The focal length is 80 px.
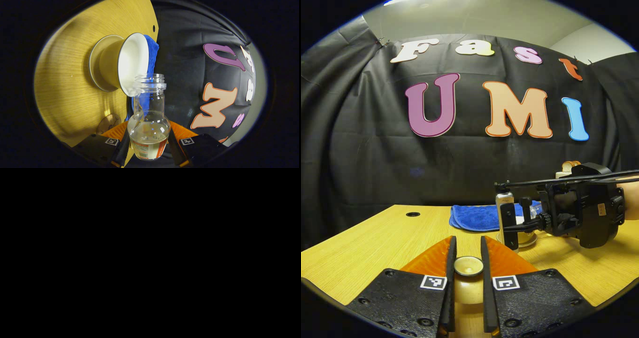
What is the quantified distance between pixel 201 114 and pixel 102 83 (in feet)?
1.680

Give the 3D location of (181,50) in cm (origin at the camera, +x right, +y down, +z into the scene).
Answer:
(19.7, -24.4, 41.5)

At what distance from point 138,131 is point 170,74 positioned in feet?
1.326

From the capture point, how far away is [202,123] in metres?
0.353

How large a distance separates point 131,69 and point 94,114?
0.123 m

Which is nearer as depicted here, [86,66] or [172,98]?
[86,66]

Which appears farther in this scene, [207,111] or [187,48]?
[187,48]

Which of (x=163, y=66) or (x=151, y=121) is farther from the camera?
(x=163, y=66)

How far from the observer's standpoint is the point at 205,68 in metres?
0.366

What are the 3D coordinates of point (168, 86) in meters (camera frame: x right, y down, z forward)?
(0.110, 0.018, 0.437)

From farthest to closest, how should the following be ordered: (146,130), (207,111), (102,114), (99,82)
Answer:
(207,111)
(102,114)
(99,82)
(146,130)

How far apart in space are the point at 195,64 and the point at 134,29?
0.380 m

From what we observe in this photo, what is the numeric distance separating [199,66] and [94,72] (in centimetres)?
48.2

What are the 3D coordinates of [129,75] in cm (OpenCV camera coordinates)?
(-3.4, -1.6, 12.6)

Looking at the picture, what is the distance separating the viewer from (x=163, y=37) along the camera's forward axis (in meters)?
0.418

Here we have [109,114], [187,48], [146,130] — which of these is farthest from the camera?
[187,48]

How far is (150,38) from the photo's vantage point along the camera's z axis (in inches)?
9.92

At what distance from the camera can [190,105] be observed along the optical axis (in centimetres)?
38.9

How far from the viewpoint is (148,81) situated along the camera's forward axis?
83 millimetres

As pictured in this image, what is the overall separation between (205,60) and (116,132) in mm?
540

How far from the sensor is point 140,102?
85mm

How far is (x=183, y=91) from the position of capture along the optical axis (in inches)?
16.03

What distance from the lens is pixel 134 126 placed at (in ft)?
0.263
